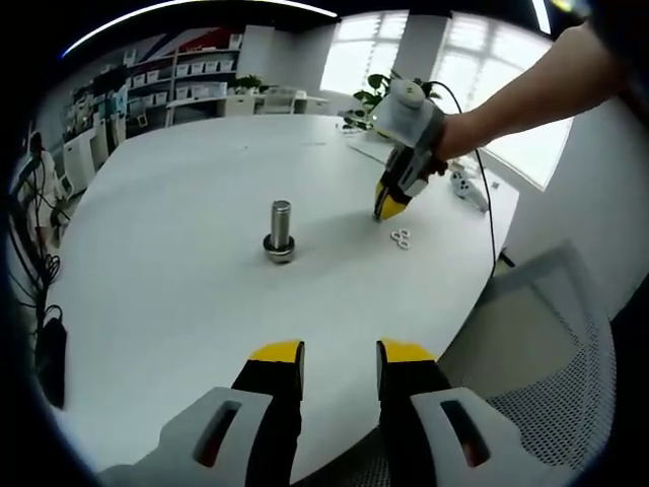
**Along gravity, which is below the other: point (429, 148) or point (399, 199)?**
point (399, 199)

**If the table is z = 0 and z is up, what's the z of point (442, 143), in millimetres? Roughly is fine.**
158

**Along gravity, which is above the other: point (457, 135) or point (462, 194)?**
point (457, 135)

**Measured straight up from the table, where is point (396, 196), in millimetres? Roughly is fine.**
62

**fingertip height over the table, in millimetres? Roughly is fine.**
63

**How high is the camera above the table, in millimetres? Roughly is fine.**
181

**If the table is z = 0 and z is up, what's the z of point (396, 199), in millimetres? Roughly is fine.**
59

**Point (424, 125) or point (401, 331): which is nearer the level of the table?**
point (401, 331)

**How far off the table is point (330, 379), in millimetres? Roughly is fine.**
0

